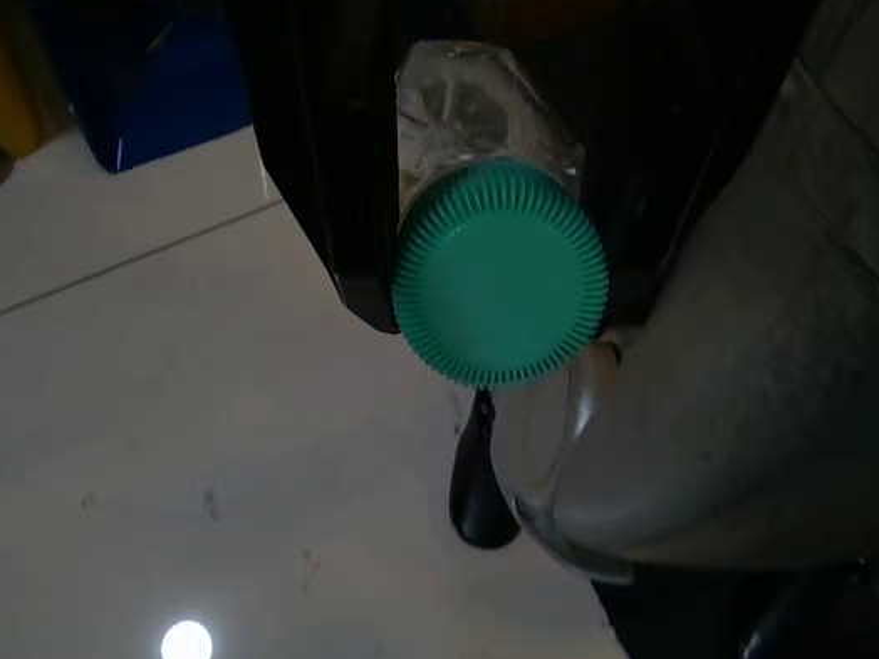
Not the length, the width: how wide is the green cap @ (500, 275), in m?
Roughly 0.028 m.
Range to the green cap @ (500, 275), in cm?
Roughly 8.9 cm.
